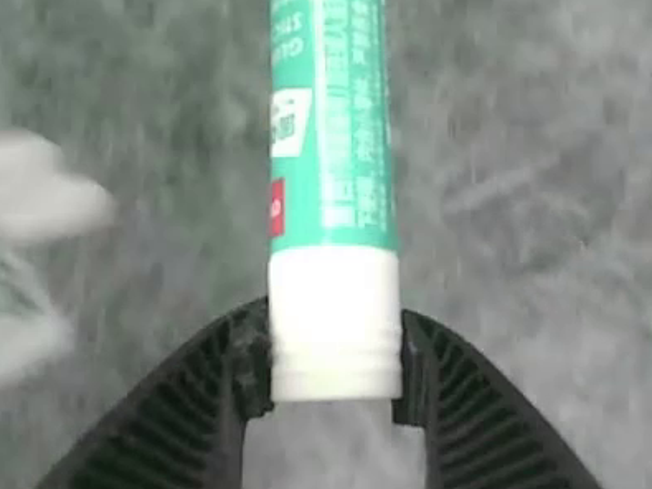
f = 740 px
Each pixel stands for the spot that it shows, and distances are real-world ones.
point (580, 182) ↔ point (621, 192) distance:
1.3 cm
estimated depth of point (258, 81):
21.2 cm
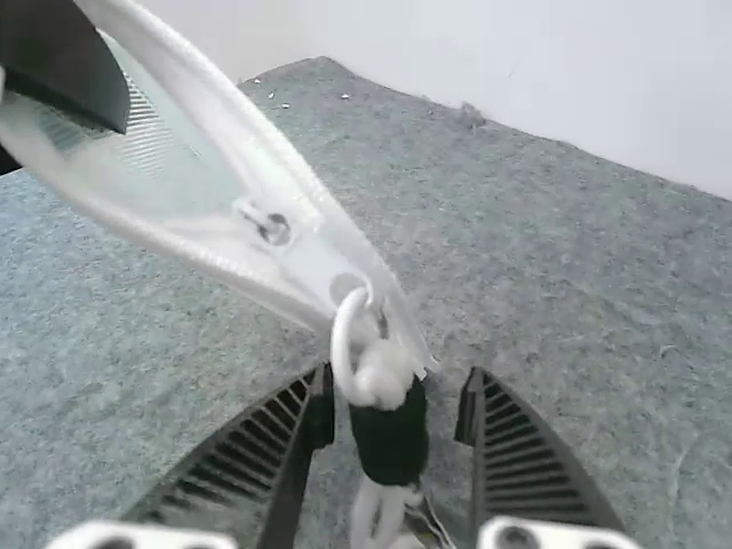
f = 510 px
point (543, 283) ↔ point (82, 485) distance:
30.4 cm
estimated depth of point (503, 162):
46.8 cm
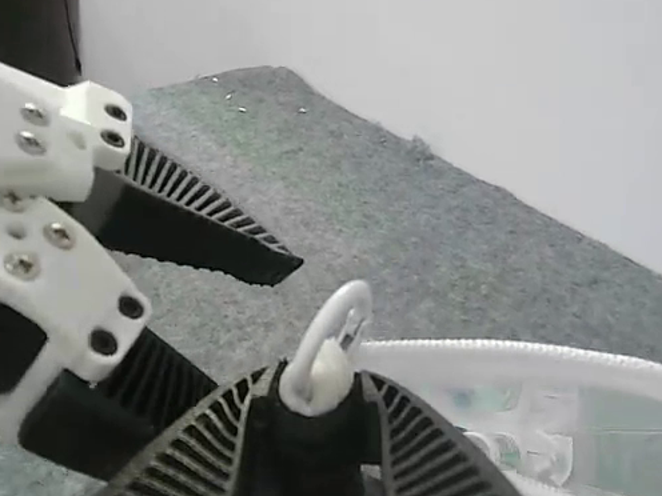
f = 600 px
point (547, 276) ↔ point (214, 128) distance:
38.6 cm
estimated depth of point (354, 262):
49.4 cm
